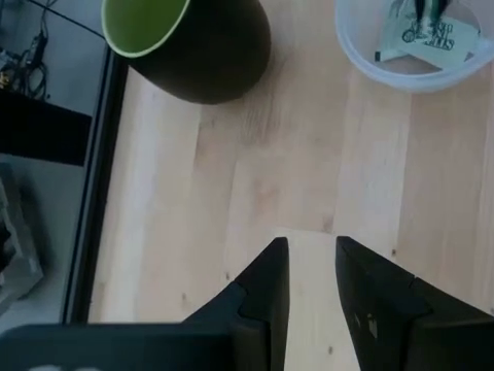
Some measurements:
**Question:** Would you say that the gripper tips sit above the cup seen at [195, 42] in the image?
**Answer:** no

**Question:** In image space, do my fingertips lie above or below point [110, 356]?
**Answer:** above

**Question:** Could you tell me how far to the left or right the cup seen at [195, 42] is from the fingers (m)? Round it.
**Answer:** left by 0.06 meters

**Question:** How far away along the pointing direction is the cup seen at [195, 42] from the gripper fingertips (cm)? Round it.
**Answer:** 13 centimeters

